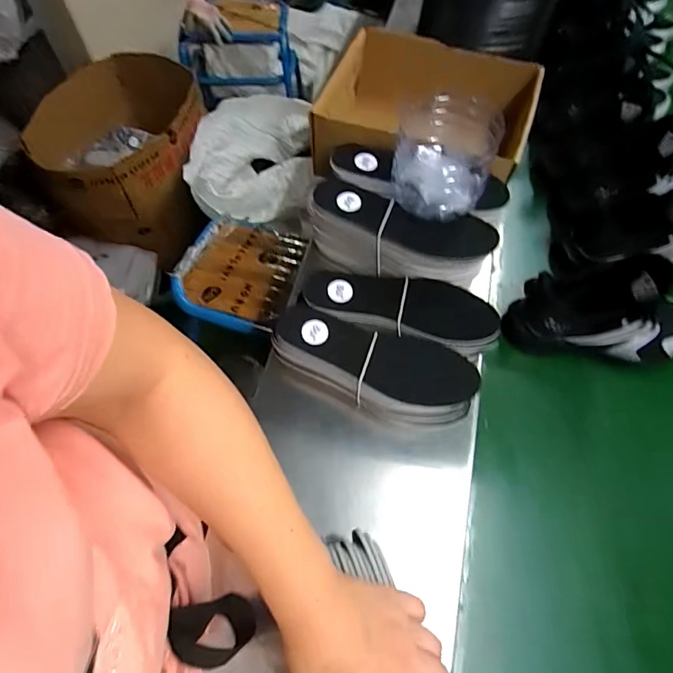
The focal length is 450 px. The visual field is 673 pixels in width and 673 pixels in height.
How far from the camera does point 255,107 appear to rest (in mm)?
1289

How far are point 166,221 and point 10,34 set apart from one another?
20.40 inches

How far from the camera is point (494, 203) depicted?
50.2 cm

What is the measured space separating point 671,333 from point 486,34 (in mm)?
485

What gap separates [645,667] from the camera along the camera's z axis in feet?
1.322

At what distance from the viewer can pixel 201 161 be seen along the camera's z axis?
1.163 metres

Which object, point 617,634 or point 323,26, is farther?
point 323,26

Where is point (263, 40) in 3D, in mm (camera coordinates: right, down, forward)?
(-222, -890, 1351)

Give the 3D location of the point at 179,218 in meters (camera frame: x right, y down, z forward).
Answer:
(-0.436, -0.326, 1.237)

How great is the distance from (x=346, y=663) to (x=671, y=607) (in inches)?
14.41

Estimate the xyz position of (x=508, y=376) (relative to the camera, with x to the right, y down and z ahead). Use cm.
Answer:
(21.2, 5.0, 55.1)

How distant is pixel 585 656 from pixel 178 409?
17.80 inches

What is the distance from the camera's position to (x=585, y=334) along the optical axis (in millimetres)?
509

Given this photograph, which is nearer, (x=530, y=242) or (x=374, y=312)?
(x=374, y=312)

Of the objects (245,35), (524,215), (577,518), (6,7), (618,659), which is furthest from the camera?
(245,35)

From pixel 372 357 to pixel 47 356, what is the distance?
0.317 meters

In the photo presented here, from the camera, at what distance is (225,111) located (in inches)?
50.16

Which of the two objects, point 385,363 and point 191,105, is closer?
point 385,363

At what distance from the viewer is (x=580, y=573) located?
46.3 centimetres

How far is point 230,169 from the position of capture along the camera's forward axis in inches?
47.24

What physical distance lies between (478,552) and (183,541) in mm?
329

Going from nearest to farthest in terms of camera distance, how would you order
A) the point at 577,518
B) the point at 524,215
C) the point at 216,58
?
the point at 577,518 < the point at 524,215 < the point at 216,58

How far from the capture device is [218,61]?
1738 mm
